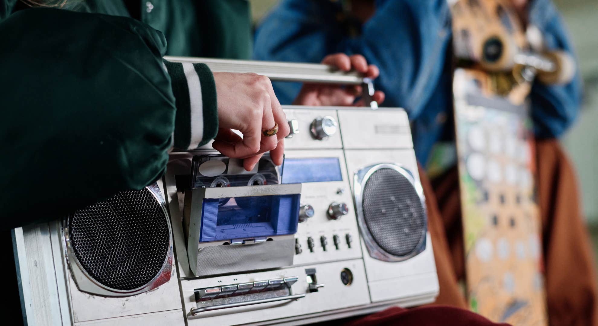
> Distance between the chrome trim strip seen at [247, 304] and the chrome speaker ring seen at [105, 289] please
Measure in mm.
roughly 151 mm
> For this photo, is the chrome speaker ring seen at [105, 289] or the metal carrying handle seen at [289, 71] closer to the camera?
The chrome speaker ring is closest.
> Estimate the distance that separates the silver boom box body seen at [256, 270] and the metal carrying handle seen at [289, 71]. Measure in mm.
Just about 265 mm.
